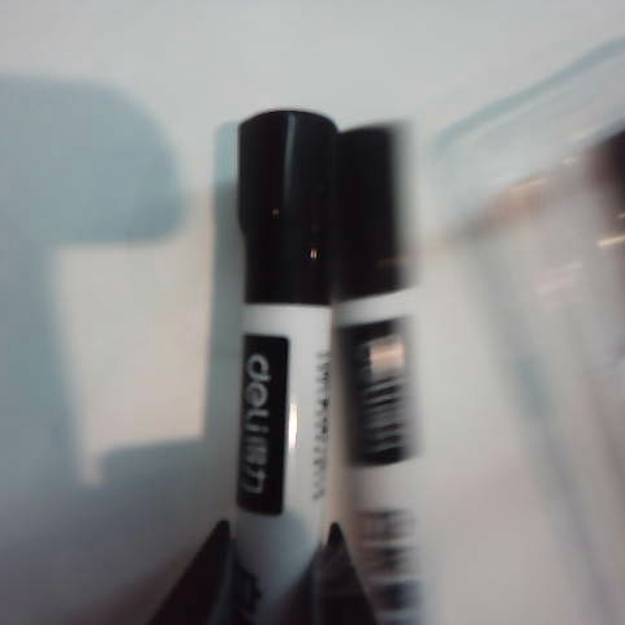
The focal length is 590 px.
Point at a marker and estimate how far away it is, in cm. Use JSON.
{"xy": [283, 378], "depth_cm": 9.1}
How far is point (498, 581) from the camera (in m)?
0.14
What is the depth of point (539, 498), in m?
0.15
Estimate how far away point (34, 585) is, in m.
0.11
